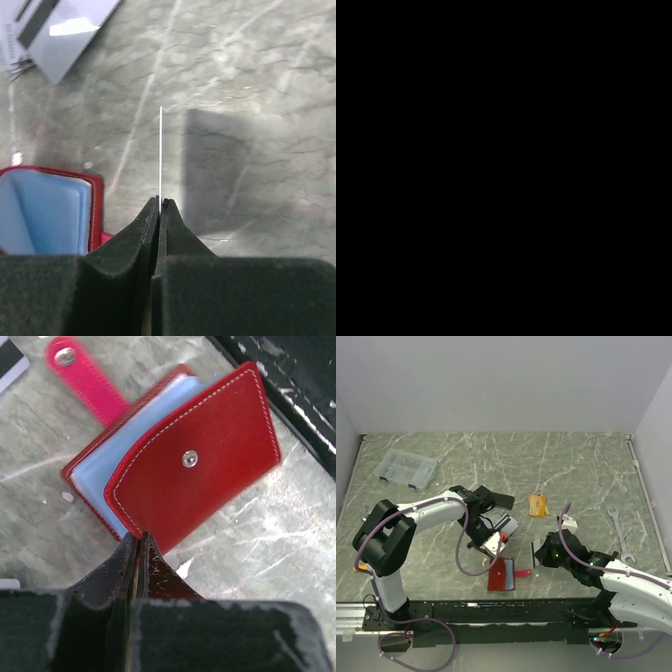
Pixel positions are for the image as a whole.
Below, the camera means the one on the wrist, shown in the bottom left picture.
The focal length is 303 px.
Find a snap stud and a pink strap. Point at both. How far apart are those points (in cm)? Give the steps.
Snap stud: at (190, 458), depth ≈ 14.3 cm
Pink strap: at (86, 381), depth ≈ 18.8 cm
Gap across the image ≈ 8.1 cm
Depth gap = 18.8 - 14.3 = 4.5 cm
Straight-line distance = sqrt(gap across the image^2 + depth gap^2) = sqrt(8.1^2 + 4.5^2) = 9.3 cm
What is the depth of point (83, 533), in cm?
19.6
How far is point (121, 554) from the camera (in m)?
0.11
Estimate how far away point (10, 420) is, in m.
0.19
